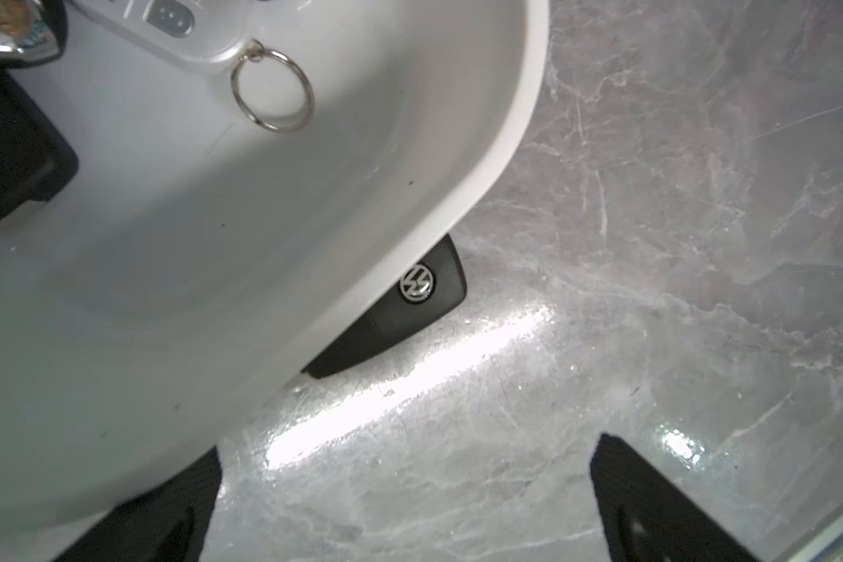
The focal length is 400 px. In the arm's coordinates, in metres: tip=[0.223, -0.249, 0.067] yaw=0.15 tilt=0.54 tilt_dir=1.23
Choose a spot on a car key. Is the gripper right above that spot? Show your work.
Car key: pixel (405, 305)
Going straight down, the gripper lands at: (375, 375)
Error right in the image ≈ 0.008 m
Error up in the image ≈ 0.027 m
Image right, in the arm's axes = (cos(yaw), sin(yaw)) = (cos(0.15), sin(0.15)) = (0.989, 0.149)
Image up, in the arm's axes = (-sin(yaw), cos(yaw)) = (-0.149, 0.989)
Move = error right * image right + error up * image up = 0.008 * (0.989, 0.149) + 0.027 * (-0.149, 0.989) = (0.004, 0.028) m
Target = tip + move = (0.223, -0.249) + (0.004, 0.028) = (0.227, -0.221) m
Length of the move = sqrt(0.004^2 + 0.028^2) = 0.028 m
Lined up (within 0.02 m)? 0.028 >= 0.02, so no
